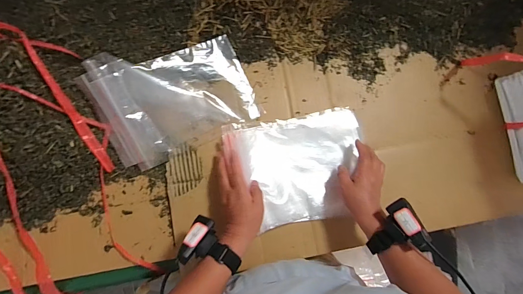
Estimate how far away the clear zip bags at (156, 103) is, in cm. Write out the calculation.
Edge pixels: (100, 120), (236, 55)
Real span ≈ 26.2 cm
Apparent span = √((236 - 100)² + (120 - 55)²) = 151 px
Focal length ≈ 300 px
Depth = focal length · real span / apparent span = 300 · 26.2 / 151 = 52.1 cm
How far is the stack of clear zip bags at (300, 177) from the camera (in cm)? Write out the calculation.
Edge pixels: (223, 137), (351, 109)
Real span ≈ 24.4 cm
Apparent span = √((351 - 223)² + (137 - 109)²) = 131 px
Depth = focal length · real span / apparent span = 300 · 24.4 / 131 = 55.9 cm
